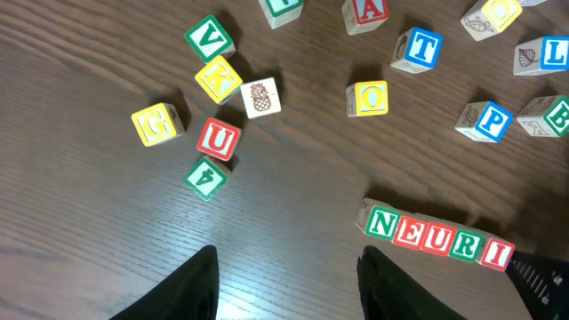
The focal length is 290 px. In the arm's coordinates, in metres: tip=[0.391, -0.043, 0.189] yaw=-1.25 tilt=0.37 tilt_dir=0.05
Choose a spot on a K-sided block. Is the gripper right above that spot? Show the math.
K-sided block: pixel (362, 20)
Where the gripper would land: (264, 174)
Error right in the picture: about 0.082 m
Error up in the picture: about 0.140 m
Picture right, in the arm's axes = (cos(yaw), sin(yaw)) = (cos(-1.25), sin(-1.25)) = (0.315, -0.949)
Picture up, in the arm's axes = (-sin(yaw), cos(yaw)) = (0.949, 0.315)
Move = error right * picture right + error up * picture up = 0.082 * (0.315, -0.949) + 0.140 * (0.949, 0.315) = (0.159, -0.034) m
Target = tip + move = (0.391, -0.043) + (0.159, -0.034) = (0.550, -0.077) m
Distance to move = sqrt(0.159^2 + (-0.034)^2) = 0.163 m
Lined up (within 0.02 m)? 0.163 >= 0.02, so no
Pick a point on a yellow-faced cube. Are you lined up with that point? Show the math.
Yellow-faced cube: pixel (218, 78)
Where the gripper would land: (264, 174)
Error right in the picture: about -0.042 m
Error up in the picture: about 0.088 m
Picture right, in the arm's axes = (cos(yaw), sin(yaw)) = (cos(-1.25), sin(-1.25)) = (0.315, -0.949)
Picture up, in the arm's axes = (-sin(yaw), cos(yaw)) = (0.949, 0.315)
Move = error right * picture right + error up * picture up = -0.042 * (0.315, -0.949) + 0.088 * (0.949, 0.315) = (0.070, 0.068) m
Target = tip + move = (0.391, -0.043) + (0.070, 0.068) = (0.461, 0.025) m
Distance to move = sqrt(0.070^2 + 0.068^2) = 0.098 m
Lined up (within 0.02 m)? 0.098 >= 0.02, so no
